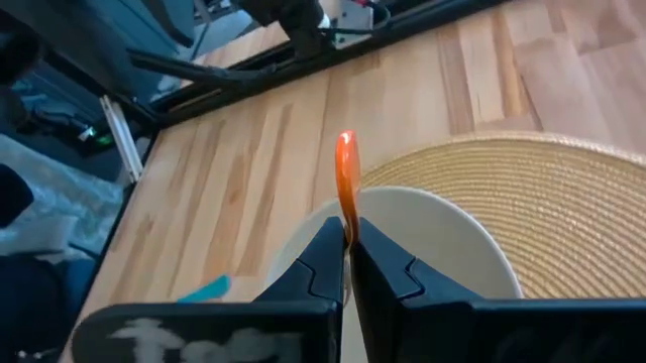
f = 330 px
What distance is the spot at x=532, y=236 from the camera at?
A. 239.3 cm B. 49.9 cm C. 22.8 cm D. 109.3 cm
C.
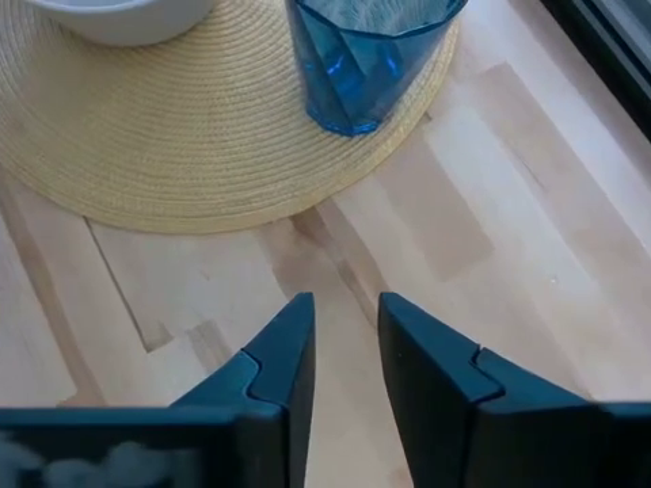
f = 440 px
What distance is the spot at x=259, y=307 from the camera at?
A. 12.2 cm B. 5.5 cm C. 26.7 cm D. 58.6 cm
C.
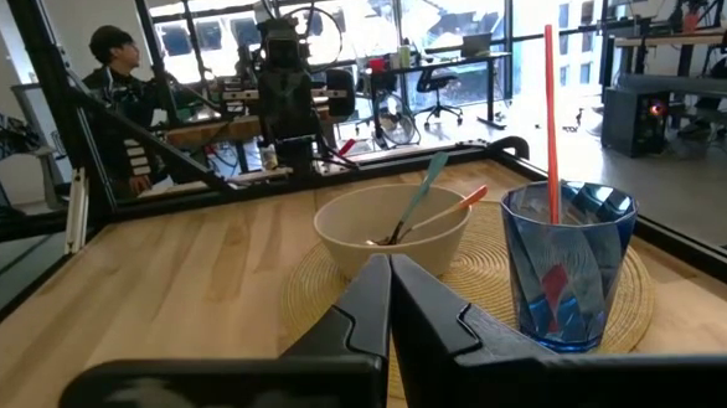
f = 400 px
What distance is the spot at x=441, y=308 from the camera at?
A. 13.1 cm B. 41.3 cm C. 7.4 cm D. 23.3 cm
C.
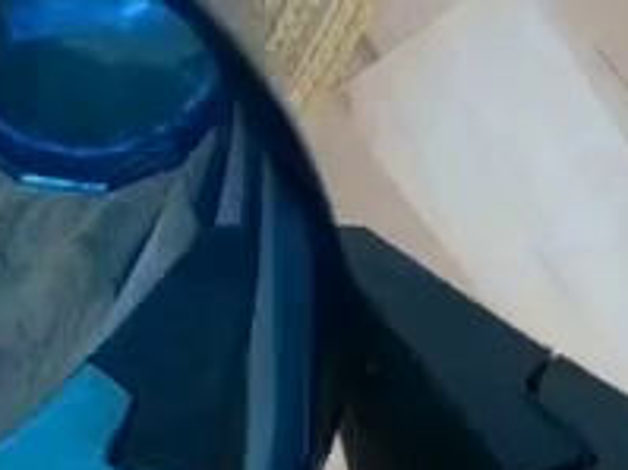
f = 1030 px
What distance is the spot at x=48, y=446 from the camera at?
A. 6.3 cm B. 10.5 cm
A.
